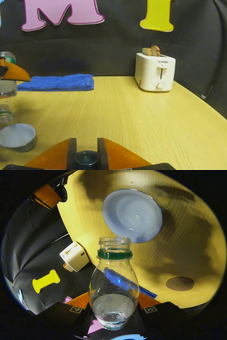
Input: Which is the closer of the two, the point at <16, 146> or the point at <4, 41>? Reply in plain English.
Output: The point at <16, 146>, it seems.
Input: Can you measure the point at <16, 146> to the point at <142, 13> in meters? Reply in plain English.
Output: Somewhere around 0.703m.
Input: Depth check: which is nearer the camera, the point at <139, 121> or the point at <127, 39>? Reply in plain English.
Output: The closer one is the point at <139, 121>.
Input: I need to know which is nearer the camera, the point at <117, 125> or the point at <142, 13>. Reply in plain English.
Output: It looks like the point at <117, 125> is nearer.
